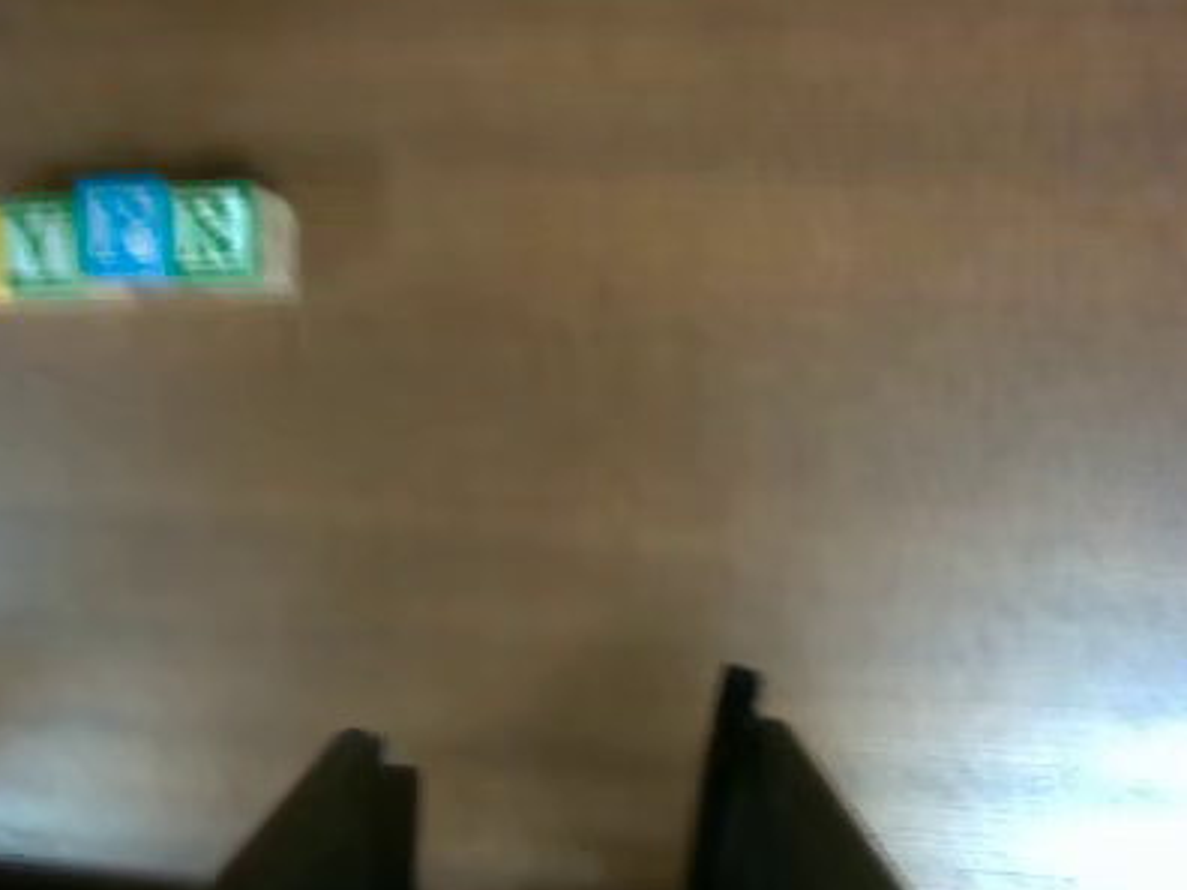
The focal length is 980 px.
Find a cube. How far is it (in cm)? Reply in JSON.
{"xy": [127, 226], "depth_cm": 30.9}
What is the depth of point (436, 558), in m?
0.33
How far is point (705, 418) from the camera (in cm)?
31.2
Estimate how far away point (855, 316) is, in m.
0.30
